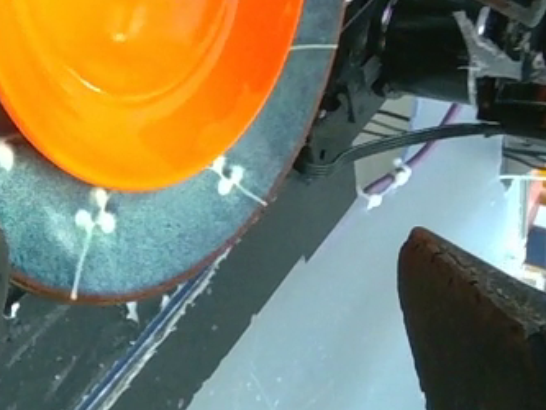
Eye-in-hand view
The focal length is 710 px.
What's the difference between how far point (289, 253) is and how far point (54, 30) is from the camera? 18.8 cm
